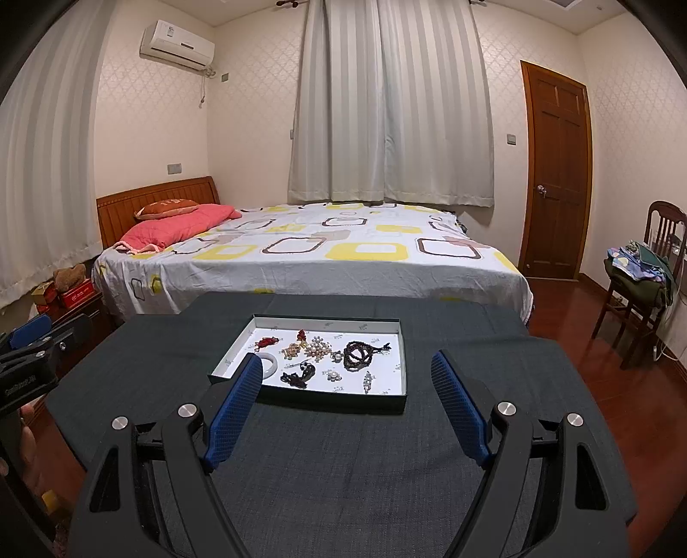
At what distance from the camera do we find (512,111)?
58.48 inches

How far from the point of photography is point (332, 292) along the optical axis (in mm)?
771

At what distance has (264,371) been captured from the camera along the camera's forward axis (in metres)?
0.431

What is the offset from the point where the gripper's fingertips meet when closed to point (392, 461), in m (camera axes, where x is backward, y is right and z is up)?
(-0.148, 0.056, -0.183)

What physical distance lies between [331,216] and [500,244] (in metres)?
1.492

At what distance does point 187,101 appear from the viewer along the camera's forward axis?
5.195ft

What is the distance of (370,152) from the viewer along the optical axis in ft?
5.913

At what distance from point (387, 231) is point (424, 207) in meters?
0.981

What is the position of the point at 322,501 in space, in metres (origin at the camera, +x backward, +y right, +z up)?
(-0.227, -0.029, -0.246)

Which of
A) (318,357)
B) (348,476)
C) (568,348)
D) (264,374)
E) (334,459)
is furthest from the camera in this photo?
(568,348)

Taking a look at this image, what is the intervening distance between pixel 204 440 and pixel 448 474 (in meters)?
0.311

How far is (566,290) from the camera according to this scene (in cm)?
175.9

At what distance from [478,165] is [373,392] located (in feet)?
6.499

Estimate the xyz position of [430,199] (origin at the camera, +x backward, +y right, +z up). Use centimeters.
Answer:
(-185.6, 63.5, 67.3)

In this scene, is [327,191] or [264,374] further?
[327,191]

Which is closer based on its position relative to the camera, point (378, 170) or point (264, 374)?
point (264, 374)

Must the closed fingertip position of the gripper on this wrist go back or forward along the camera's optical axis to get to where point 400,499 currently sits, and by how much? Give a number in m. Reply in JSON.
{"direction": "forward", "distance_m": 0.096}

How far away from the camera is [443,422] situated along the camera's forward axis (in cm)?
32.6

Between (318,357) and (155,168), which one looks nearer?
(318,357)

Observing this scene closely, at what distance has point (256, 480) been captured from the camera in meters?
0.249

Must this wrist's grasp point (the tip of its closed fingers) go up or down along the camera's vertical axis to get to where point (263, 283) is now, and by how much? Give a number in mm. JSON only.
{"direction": "up", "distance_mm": 50}

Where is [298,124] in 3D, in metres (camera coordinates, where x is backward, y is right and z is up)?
(-1.803, -0.396, 1.314)

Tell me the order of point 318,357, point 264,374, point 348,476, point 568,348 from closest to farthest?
1. point 348,476
2. point 264,374
3. point 318,357
4. point 568,348

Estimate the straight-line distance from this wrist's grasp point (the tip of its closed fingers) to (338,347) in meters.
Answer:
0.382

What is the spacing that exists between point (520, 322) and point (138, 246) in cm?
170.1

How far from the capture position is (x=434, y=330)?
0.544 meters

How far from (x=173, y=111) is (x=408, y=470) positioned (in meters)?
2.604
